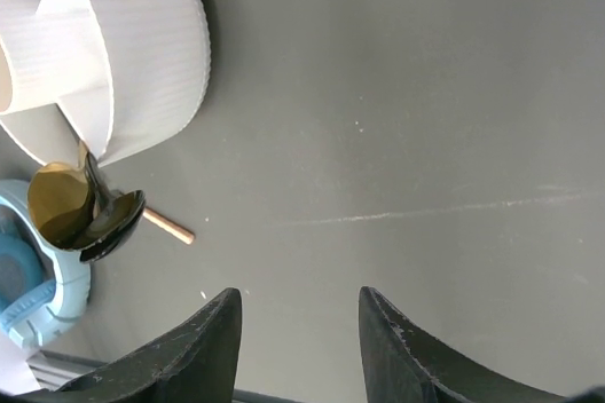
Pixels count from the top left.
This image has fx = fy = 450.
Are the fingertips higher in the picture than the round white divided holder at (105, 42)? No.
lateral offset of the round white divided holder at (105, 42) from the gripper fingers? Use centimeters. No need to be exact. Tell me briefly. Best guess: 9 centimeters to the left.
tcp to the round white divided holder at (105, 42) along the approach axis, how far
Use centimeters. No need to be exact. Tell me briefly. 13 centimeters ahead.
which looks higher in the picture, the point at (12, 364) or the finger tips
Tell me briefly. In the picture, the finger tips appear higher than the point at (12, 364).
